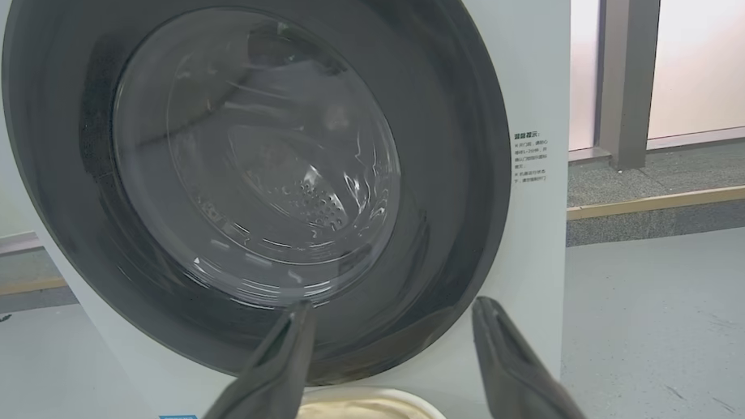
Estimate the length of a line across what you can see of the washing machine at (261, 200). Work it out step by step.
Actual size: about 56.2 cm
Opposite edges: (16, 200), (565, 200)
Size in the image = 565 - 16 = 549 px
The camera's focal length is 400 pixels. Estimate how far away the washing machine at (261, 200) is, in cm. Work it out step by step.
Depth = focal length * actual size / size in the image = 400 * 56.2 / 549 = 40.9 cm
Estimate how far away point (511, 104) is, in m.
0.353
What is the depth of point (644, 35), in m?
1.056
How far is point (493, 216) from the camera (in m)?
0.357
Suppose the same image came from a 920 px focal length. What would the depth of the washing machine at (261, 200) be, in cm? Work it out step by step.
Depth = focal length * actual size / size in the image = 920 * 56.2 / 549 = 94.2 cm
